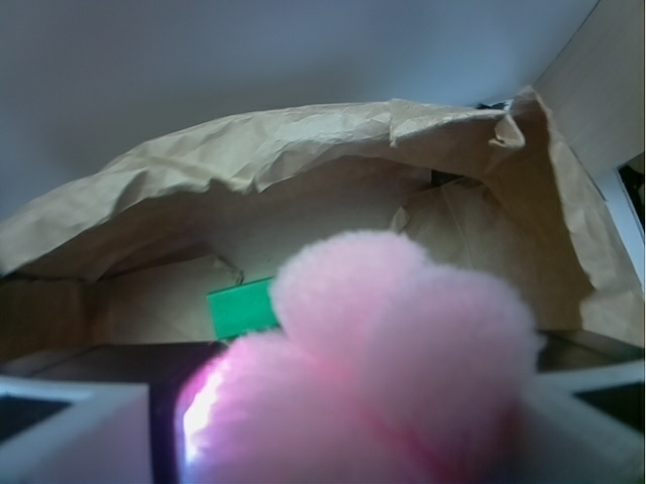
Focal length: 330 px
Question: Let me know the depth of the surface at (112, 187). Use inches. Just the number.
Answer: 4.0

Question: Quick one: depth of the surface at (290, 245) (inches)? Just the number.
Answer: 8.5

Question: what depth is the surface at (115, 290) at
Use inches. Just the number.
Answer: 8.5

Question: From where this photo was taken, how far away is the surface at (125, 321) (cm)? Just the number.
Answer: 21.2

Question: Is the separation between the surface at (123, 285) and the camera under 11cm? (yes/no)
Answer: no

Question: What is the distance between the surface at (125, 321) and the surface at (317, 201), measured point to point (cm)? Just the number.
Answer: 14.7

